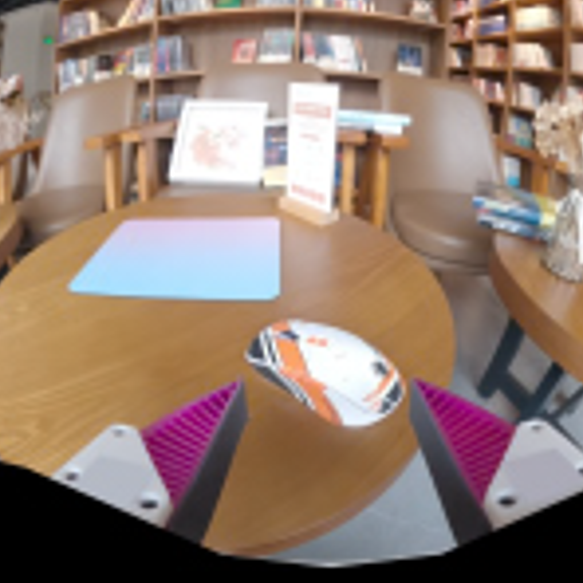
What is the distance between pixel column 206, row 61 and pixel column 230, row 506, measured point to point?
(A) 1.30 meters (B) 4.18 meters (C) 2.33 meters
C
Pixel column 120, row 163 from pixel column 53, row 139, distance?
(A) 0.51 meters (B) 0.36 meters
A
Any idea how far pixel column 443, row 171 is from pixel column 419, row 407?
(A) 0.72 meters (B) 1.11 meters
B
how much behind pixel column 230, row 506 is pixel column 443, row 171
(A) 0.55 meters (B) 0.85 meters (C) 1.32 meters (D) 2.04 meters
B
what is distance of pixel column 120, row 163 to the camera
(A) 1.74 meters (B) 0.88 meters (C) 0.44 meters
B
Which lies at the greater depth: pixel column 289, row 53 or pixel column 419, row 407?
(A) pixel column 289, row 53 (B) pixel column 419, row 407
A
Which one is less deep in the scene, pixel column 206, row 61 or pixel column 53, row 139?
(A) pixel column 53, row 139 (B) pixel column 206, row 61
A
